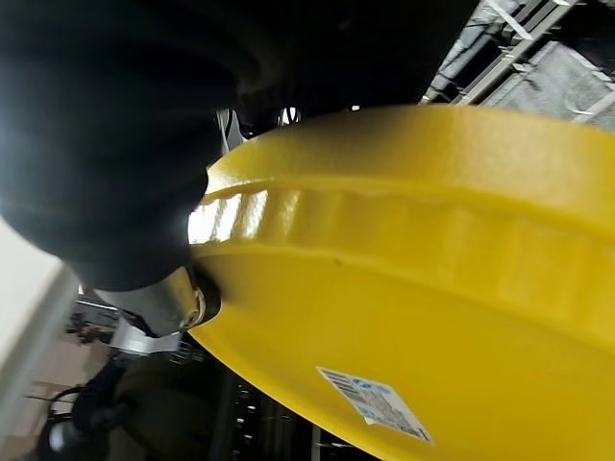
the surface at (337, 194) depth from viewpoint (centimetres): 6.6
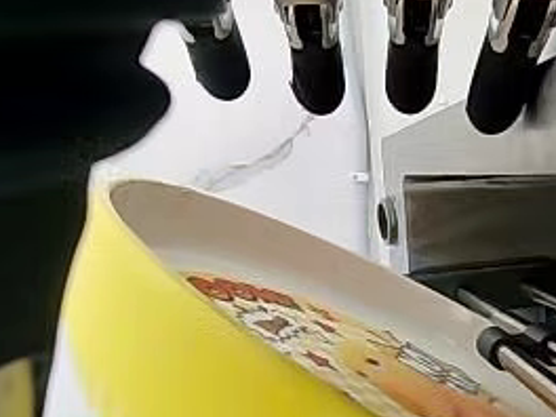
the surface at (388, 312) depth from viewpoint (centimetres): 22.7
